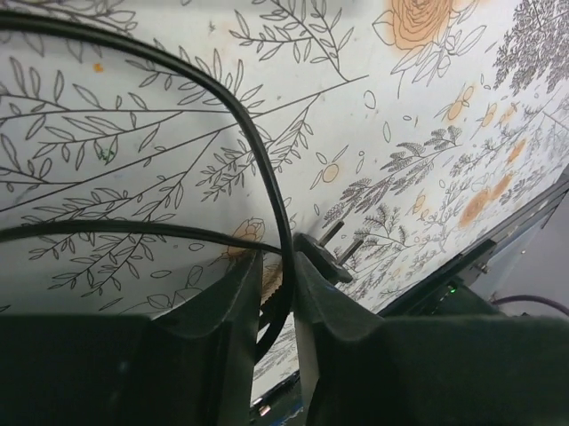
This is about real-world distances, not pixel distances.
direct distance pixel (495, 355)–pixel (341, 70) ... 11.2 cm.
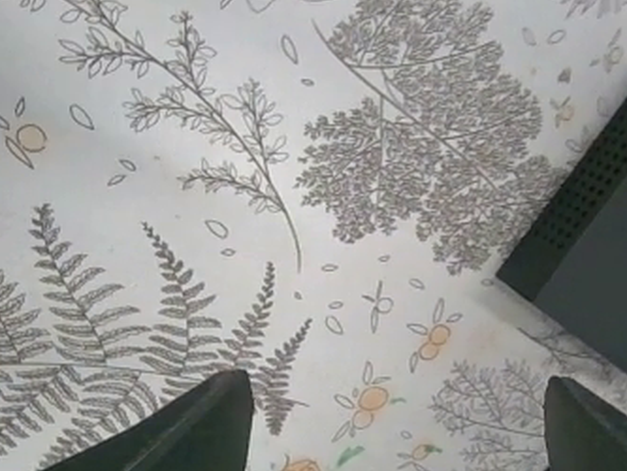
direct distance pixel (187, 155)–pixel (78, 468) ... 14.2 cm.
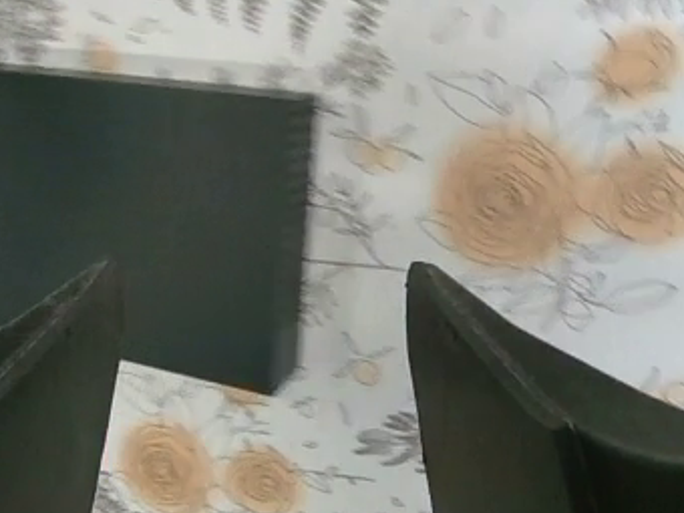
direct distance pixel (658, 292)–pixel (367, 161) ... 9.7 cm.
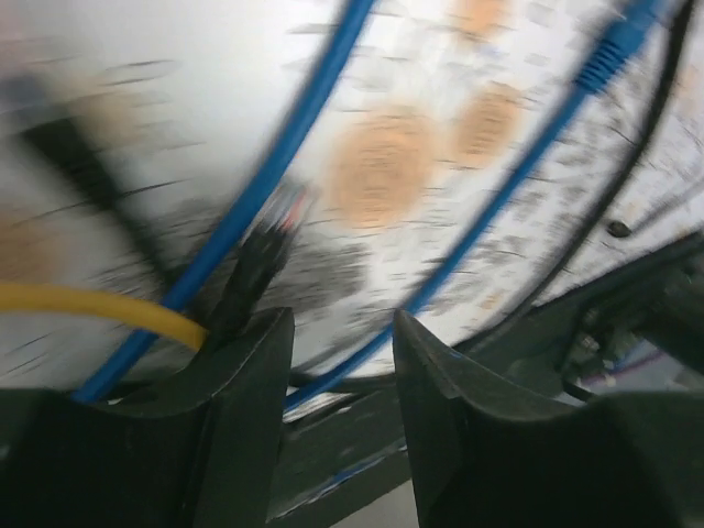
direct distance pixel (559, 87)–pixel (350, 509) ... 26.9 cm.
